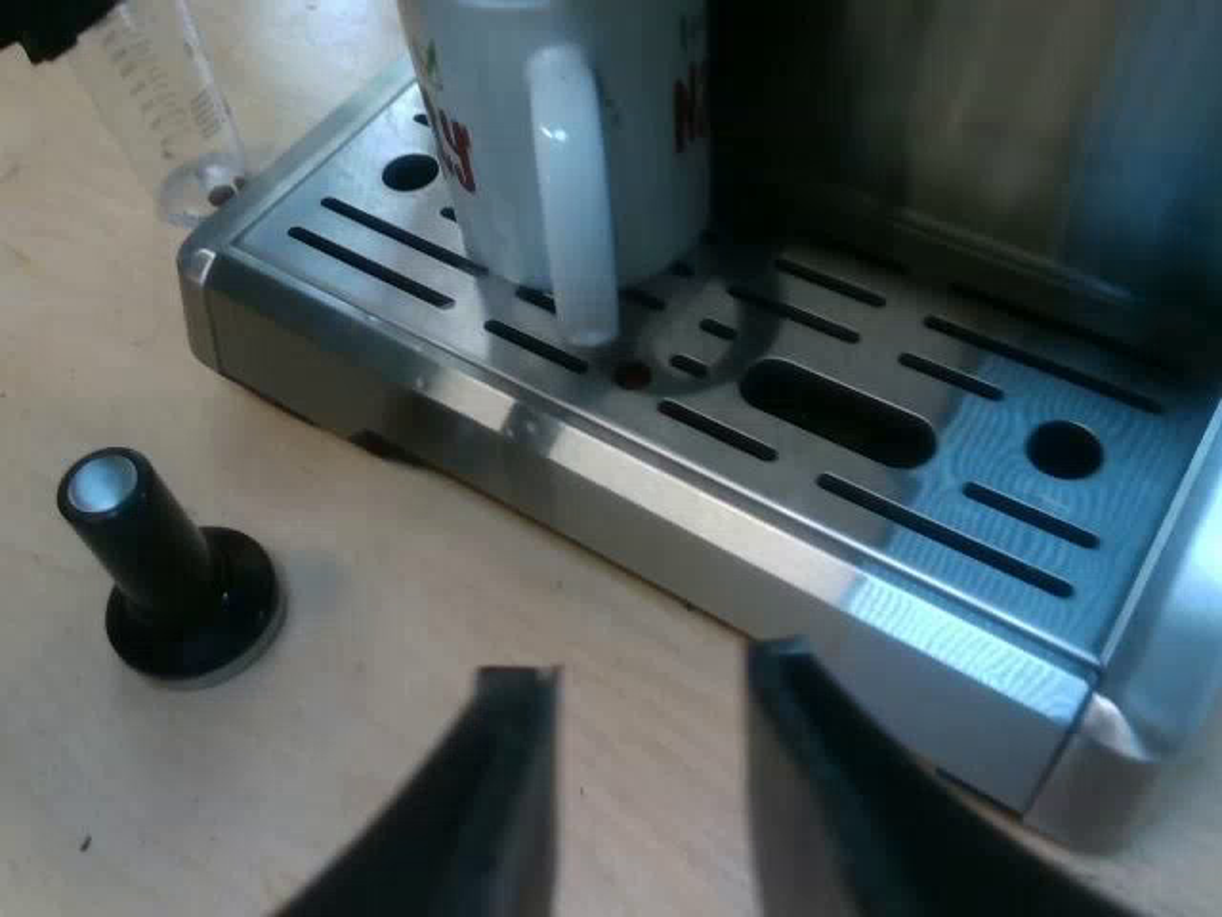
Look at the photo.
Facing the camera, which way do I nudge the tamper so it gets nearer the mug, my right or left?

left

Scanning the picture right to left like Arabic text, which would you reach first, the mug or the tamper?

the mug

If an object at the centre and the slotted metal drip tray located at x=990, y=459 were listed from left to right, would the slotted metal drip tray located at x=990, y=459 be listed before or after the centre object?

after

Swinging the camera to the right, is the slotted metal drip tray located at x=990, y=459 lost from view earlier or later than the middle of the current shot?

later

